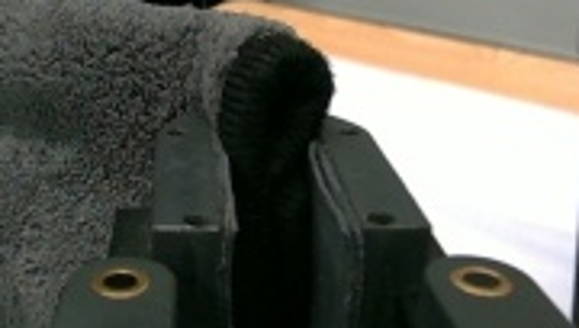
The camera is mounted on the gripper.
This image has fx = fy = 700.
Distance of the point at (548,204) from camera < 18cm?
Nope.

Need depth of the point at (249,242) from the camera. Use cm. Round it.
10

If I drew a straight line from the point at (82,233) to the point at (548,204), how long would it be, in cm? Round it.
31

